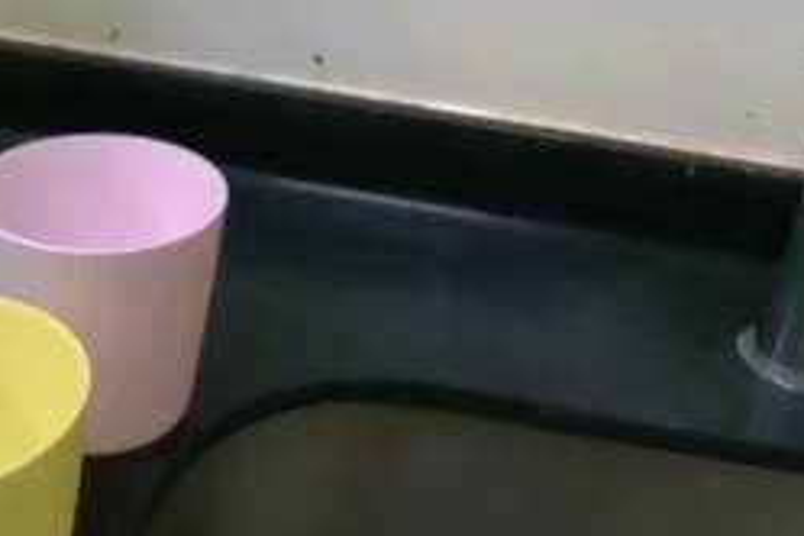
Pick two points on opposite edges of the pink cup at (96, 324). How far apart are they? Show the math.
Actual size ≈ 9.8 cm
Edges: (96, 137), (96, 450)
Size in the image = 450 − 137 = 313 px
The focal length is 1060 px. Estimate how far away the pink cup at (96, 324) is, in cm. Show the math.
Distance = focal length × actual size ÷ size in the image = 1060 × 9.8 ÷ 313 = 33.2 cm
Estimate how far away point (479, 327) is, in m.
0.420
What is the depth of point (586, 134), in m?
0.499
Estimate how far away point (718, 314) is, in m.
0.452
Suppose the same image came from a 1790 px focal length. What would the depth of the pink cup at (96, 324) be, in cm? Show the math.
Distance = focal length × actual size ÷ size in the image = 1790 × 9.8 ÷ 313 = 56.0 cm
